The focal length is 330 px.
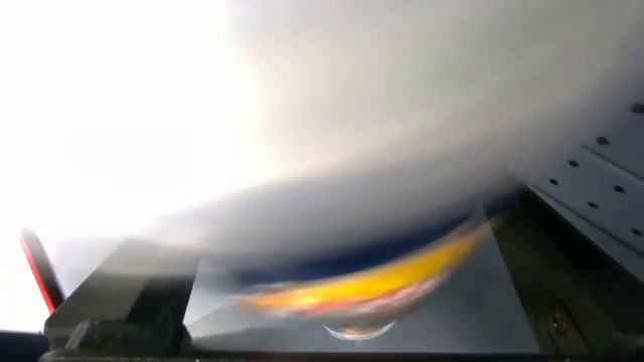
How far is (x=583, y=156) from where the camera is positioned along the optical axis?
18.2cm

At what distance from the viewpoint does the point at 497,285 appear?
7.64 inches

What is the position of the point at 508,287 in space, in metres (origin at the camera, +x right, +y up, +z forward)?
(0.110, -0.062, 0.193)

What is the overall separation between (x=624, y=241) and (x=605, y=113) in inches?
3.53

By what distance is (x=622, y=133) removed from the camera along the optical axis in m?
0.160

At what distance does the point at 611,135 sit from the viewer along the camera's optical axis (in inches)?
6.45

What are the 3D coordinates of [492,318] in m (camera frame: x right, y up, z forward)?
(0.098, -0.077, 0.187)

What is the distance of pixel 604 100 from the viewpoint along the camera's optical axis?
0.157 m

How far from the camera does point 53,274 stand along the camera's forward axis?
0.767 feet

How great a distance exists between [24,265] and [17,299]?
2.3cm

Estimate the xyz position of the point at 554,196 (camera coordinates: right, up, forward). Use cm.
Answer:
(15.3, -1.0, 21.5)

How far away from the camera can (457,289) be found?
19.8 centimetres

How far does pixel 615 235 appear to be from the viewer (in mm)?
198

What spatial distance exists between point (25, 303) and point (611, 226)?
39.0 centimetres

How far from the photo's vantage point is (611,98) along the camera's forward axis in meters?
0.153
